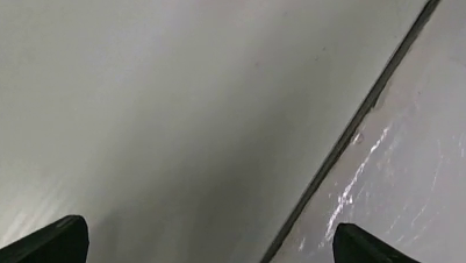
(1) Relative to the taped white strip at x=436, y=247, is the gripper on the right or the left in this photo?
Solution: Left.
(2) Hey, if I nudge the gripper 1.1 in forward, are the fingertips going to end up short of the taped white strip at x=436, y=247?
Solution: Yes.
